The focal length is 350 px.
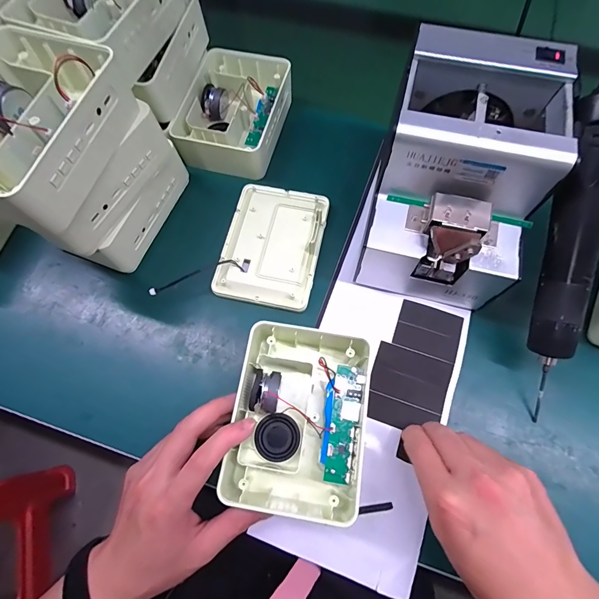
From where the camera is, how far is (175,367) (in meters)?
0.34

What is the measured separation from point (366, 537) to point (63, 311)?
358 mm

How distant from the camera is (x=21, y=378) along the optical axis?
0.34 meters

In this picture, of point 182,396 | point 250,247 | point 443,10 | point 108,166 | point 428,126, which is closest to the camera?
point 428,126

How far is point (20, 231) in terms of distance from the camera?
40.0cm

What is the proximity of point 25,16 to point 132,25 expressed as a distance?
0.11m

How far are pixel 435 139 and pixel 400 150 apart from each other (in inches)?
0.96

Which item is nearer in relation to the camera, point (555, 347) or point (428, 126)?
point (428, 126)

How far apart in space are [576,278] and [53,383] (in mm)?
469

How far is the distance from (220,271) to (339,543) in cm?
26.6

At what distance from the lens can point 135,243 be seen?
0.36 meters

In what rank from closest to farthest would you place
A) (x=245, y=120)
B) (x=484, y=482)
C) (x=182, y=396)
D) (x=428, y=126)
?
(x=484, y=482), (x=428, y=126), (x=182, y=396), (x=245, y=120)

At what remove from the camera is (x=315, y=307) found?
0.36m

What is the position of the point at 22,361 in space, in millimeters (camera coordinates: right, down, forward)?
(-272, 61, 346)

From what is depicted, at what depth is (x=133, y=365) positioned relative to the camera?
34.2cm

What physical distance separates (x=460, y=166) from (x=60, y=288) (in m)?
0.40

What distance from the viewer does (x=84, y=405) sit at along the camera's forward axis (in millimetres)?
330

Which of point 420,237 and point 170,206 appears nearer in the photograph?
point 420,237

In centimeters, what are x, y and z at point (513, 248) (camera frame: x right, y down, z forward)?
(17.5, -4.2, 28.8)

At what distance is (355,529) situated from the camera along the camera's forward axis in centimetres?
29.2

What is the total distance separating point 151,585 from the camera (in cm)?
25.3

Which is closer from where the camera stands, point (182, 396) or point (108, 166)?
point (108, 166)

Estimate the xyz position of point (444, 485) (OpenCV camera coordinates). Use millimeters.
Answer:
(95, 122, 232)
